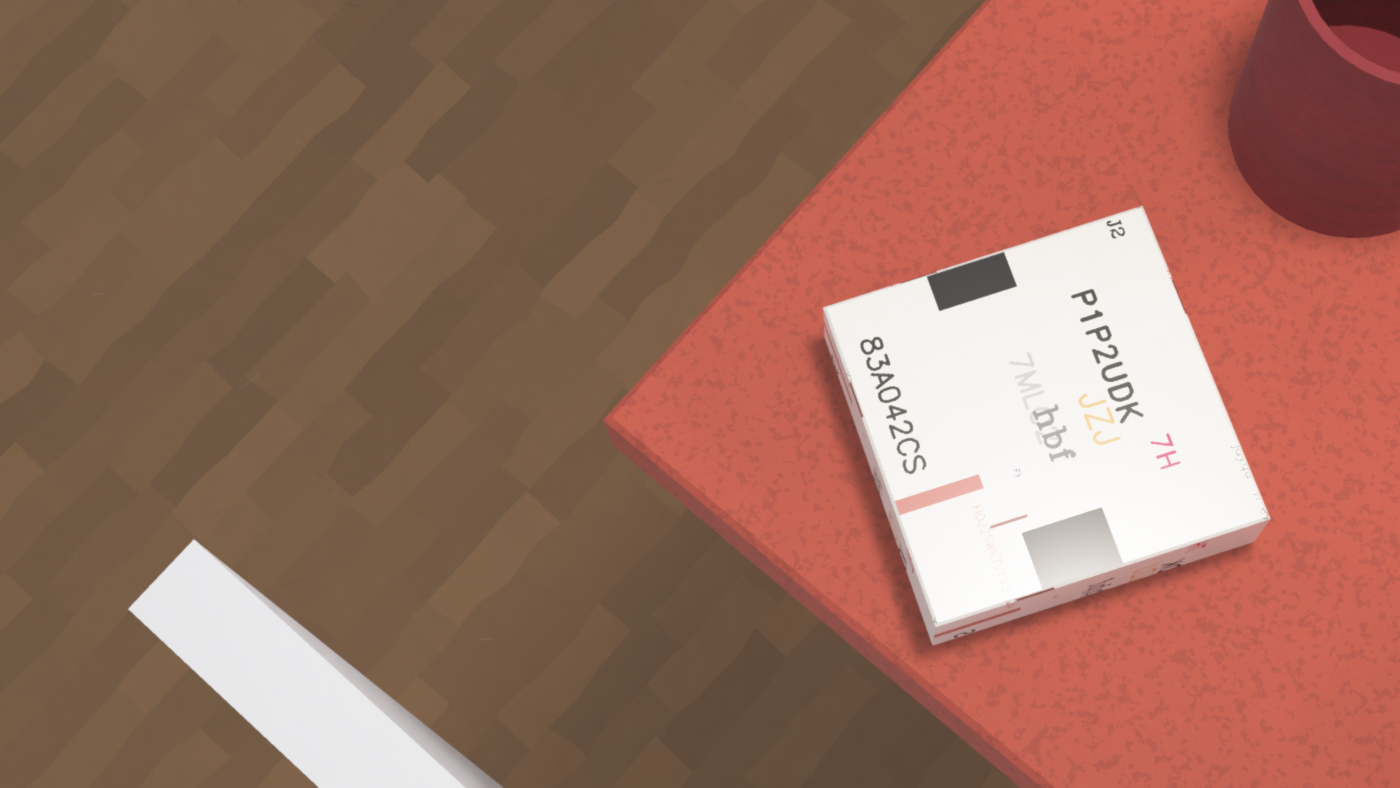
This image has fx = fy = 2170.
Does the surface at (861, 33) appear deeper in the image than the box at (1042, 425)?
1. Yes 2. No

1

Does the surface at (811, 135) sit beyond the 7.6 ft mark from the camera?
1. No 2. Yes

1

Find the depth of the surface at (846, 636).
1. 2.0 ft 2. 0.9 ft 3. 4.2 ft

1

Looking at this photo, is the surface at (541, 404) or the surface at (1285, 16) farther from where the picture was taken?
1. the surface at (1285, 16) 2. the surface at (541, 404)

2

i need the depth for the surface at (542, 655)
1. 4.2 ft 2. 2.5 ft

1

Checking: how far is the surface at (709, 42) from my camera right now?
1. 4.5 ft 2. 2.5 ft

1

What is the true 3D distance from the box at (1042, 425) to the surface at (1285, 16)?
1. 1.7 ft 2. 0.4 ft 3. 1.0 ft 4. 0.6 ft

2

